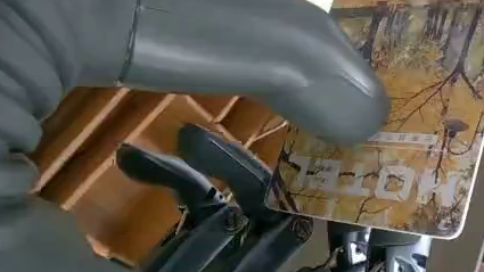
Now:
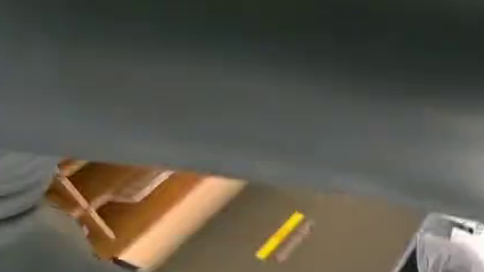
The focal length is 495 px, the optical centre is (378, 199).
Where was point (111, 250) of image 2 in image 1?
hidden
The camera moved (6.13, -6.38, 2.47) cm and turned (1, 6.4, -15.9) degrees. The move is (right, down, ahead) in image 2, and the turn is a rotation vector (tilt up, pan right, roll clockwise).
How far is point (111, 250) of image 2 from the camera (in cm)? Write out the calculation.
Same point in image 1: hidden, so can't triangulate
Depth by eye ≈ 31.1 cm
